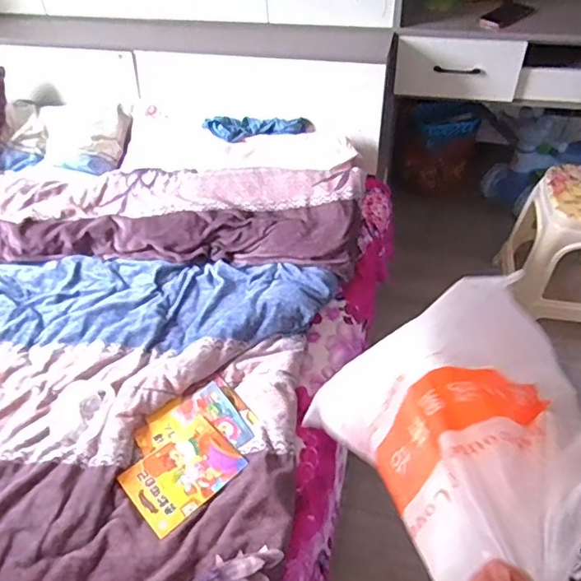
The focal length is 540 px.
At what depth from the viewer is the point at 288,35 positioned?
1.623 meters

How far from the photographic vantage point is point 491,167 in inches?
82.84

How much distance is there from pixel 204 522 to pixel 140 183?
88.4 centimetres

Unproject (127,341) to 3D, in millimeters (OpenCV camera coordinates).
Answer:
(-360, 113, 1194)

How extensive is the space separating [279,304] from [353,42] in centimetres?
87.0

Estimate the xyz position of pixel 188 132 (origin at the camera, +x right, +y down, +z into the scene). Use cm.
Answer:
(-30.8, -47.4, 162.8)

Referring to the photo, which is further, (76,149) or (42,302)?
(76,149)

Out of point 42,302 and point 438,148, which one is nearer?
point 42,302

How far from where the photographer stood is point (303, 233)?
1315 millimetres

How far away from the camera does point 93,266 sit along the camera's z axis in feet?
4.495

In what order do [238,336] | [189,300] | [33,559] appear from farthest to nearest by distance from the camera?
1. [189,300]
2. [238,336]
3. [33,559]

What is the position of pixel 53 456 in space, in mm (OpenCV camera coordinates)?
(-441, 308, 1007)

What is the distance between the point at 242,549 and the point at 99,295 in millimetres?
712

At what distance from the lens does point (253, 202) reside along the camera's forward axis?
4.468 ft

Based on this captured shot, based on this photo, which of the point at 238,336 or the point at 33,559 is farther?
the point at 238,336

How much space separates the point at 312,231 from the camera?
130.8 centimetres

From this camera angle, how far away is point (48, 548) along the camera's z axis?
88.2 cm

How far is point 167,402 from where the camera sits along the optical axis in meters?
1.096

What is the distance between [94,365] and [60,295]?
0.266m

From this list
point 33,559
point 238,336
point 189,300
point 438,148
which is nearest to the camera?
point 33,559

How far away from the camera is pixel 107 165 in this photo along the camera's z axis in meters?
1.613

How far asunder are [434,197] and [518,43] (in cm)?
75.3

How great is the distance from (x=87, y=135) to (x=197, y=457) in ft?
3.541
